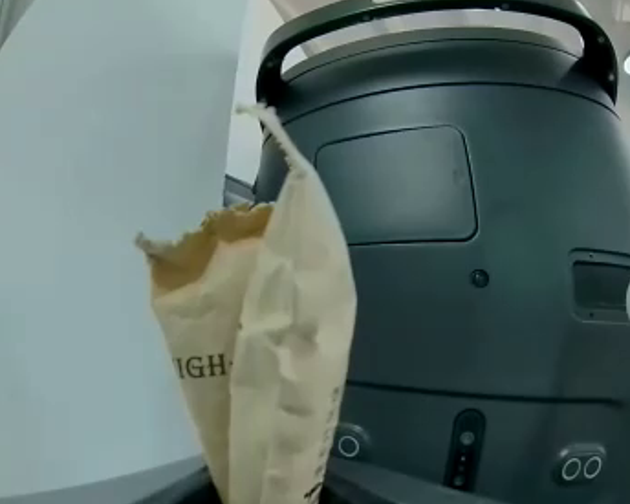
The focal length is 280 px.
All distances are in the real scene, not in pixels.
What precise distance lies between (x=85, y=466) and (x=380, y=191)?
0.363 meters

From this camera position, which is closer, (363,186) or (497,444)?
(497,444)

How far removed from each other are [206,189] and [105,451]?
10.61 inches

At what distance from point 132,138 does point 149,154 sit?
0.84 inches

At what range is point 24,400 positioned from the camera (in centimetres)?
10.6

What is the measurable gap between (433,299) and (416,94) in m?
0.225

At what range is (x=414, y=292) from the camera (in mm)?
246

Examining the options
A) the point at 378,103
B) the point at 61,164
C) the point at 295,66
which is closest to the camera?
the point at 61,164

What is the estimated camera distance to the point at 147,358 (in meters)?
0.196

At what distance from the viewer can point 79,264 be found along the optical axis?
163mm

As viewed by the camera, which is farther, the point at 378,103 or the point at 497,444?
the point at 378,103

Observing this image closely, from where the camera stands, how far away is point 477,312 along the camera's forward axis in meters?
0.227

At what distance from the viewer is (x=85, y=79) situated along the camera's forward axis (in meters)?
0.178

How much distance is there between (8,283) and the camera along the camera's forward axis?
11.5 cm

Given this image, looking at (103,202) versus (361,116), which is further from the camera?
(361,116)

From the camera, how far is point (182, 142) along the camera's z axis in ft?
0.863

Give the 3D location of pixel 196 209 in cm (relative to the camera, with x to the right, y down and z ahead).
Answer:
(-11.8, -4.6, 26.8)

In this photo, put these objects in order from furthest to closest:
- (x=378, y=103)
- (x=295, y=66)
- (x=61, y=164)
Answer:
(x=295, y=66)
(x=378, y=103)
(x=61, y=164)

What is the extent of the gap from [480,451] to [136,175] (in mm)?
390

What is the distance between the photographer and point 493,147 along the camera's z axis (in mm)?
263

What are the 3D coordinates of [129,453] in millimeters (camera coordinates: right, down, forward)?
(-155, 167, 159)

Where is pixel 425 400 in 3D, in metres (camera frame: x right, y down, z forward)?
(0.102, 0.124, 0.217)

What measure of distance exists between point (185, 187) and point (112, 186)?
75 mm
